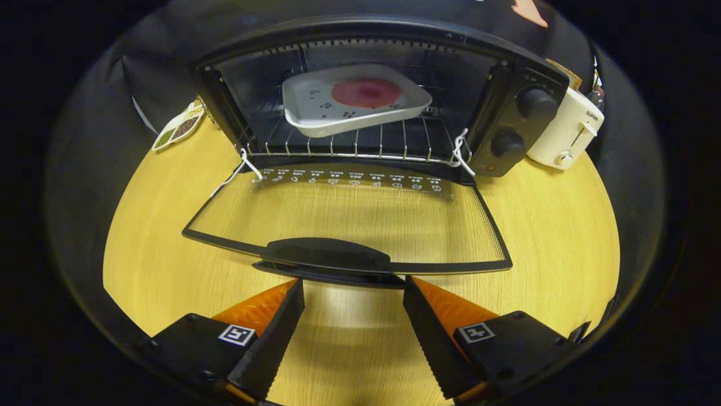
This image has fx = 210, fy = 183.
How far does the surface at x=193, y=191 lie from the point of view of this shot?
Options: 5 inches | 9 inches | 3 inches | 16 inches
9 inches
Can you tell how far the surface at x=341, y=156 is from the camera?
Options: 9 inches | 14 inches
9 inches
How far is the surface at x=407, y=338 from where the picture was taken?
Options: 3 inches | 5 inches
5 inches
